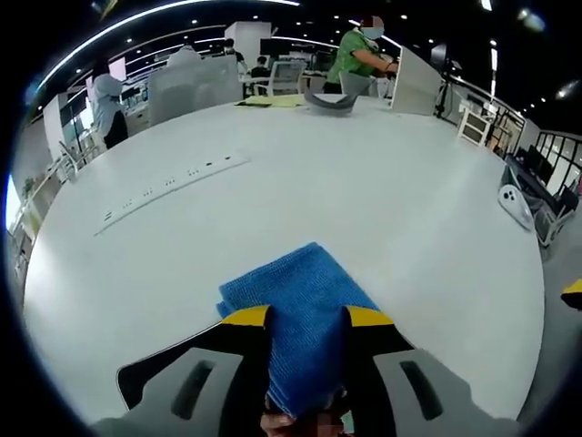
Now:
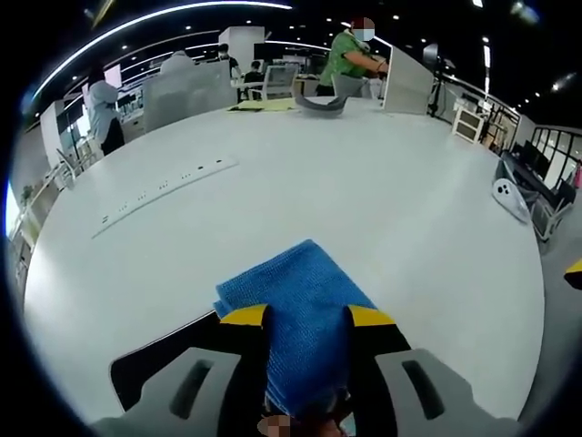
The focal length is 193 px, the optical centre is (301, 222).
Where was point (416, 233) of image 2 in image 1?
[422, 237]
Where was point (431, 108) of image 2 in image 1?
[437, 109]
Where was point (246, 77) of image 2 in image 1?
[252, 72]
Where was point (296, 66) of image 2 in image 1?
[301, 63]
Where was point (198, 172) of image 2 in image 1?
[206, 169]
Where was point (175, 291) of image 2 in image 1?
[182, 291]
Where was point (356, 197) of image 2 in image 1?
[364, 198]
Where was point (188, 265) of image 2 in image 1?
[196, 264]
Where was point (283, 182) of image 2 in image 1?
[292, 181]
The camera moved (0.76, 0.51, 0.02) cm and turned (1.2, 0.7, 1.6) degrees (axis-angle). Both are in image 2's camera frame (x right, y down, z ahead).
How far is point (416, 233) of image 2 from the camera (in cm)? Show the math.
Match in image 1: (422, 237)
Lens distortion: too large to triangulate
Estimated depth ≈ 19.8 cm
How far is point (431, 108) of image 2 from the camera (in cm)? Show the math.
Match in image 1: (437, 109)
Lens distortion: too large to triangulate
Estimated depth ≈ 127.3 cm
